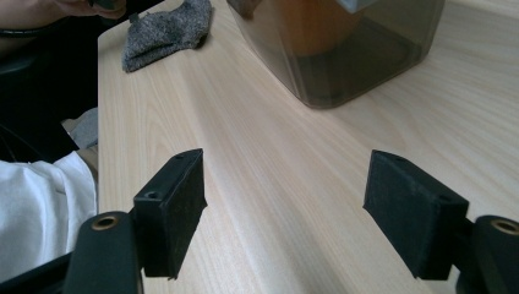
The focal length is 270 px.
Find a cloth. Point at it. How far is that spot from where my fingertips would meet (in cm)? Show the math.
Where the fingertips would meet: pixel (280, 162), depth ~ 11.2 cm
Cloth: pixel (168, 32), depth ~ 38.6 cm
Forward = object depth - fingertip depth = 38.6 - 11.2 = 27.4 cm
Right of the fingertips ~ -14.2 cm
Down from the fingertips ~ -17.4 cm
Straight-line distance = sqrt(forward**2 + right**2 + down**2) = sqrt(27.4**2 + (-14.2)**2 + (-17.4)**2) = 35.4 cm
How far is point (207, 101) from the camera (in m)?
0.294
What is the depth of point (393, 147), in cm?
18.9
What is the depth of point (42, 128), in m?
0.501
